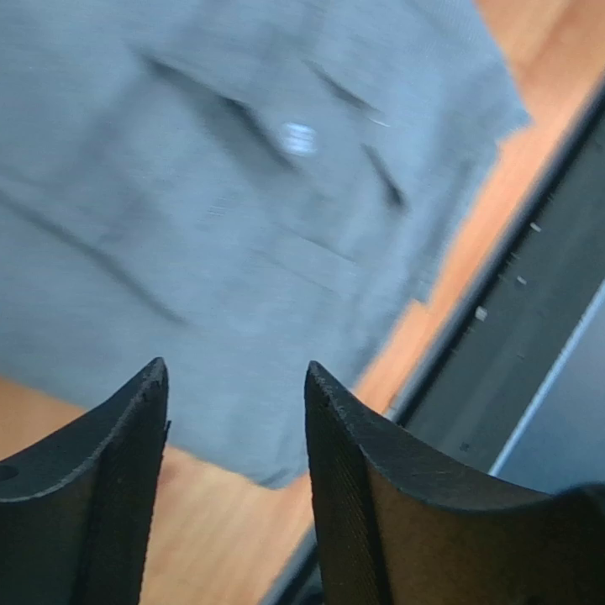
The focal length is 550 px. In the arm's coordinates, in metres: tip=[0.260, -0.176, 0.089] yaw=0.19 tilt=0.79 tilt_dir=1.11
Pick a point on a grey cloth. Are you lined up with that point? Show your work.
Grey cloth: pixel (90, 186)
Going straight down, the gripper lands at: (126, 304)
Error right in the picture: about -0.013 m
Error up in the picture: about 0.046 m
Picture right, in the arm's axes = (cos(yaw), sin(yaw)) = (cos(0.19), sin(0.19)) = (0.982, 0.189)
Picture up, in the arm's axes = (-sin(yaw), cos(yaw)) = (-0.189, 0.982)
Move = error right * picture right + error up * picture up = -0.013 * (0.982, 0.189) + 0.046 * (-0.189, 0.982) = (-0.021, 0.043) m
Target = tip + move = (0.260, -0.176) + (-0.021, 0.043) = (0.239, -0.133) m
Length of the move = sqrt((-0.021)^2 + 0.043^2) = 0.048 m
Lined up (within 0.02 m)? 0.048 >= 0.02, so no
